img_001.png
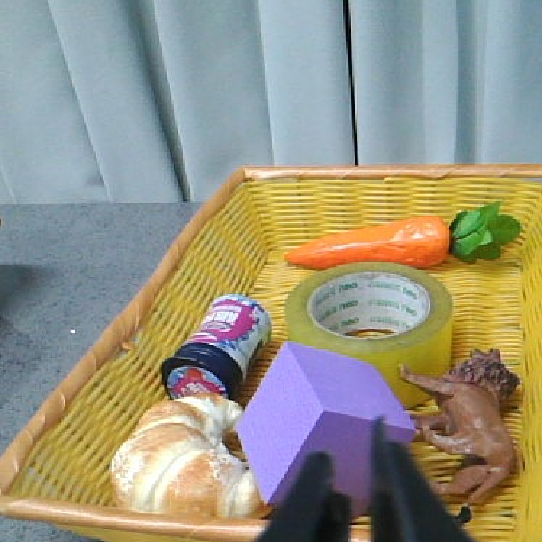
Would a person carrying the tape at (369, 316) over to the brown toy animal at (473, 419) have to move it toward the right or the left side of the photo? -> right
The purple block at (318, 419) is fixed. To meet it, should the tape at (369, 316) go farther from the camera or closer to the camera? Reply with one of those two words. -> closer
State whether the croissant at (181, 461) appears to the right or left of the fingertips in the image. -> left
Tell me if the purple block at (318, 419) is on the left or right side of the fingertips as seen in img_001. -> left
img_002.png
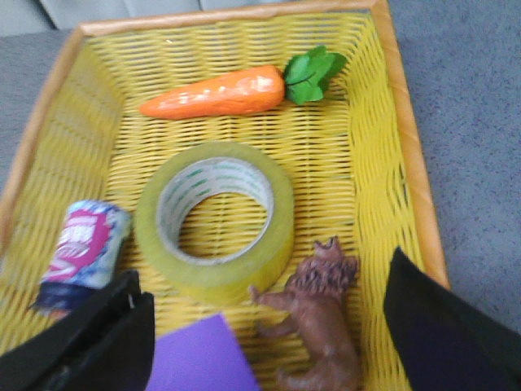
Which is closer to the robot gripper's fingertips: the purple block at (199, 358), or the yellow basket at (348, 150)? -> purple block
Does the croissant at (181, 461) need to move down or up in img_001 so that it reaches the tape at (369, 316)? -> up
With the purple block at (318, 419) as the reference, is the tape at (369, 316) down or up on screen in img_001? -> up
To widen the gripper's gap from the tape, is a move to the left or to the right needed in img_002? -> right
